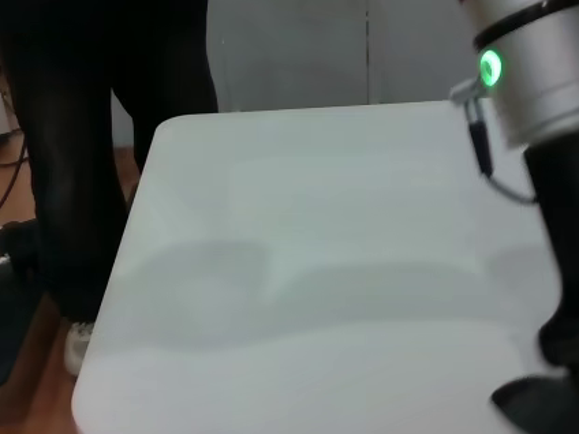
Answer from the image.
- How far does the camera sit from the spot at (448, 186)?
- 24.6in
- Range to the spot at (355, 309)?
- 19.8in
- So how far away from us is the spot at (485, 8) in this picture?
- 13.6in
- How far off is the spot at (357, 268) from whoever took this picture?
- 21.2in
